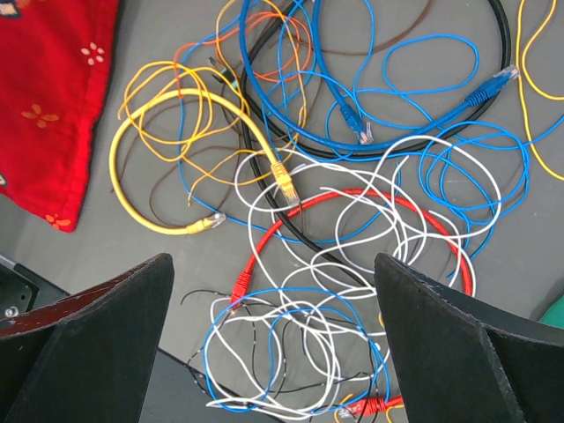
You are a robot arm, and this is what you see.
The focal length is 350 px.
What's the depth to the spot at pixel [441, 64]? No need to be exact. Approximately 32 cm.
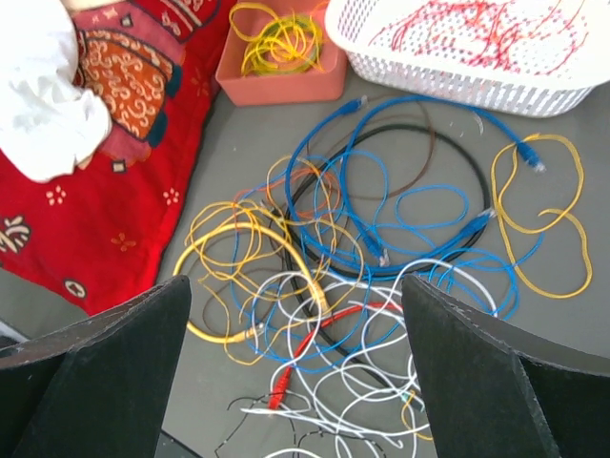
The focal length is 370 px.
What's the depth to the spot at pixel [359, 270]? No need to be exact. Approximately 45 cm.
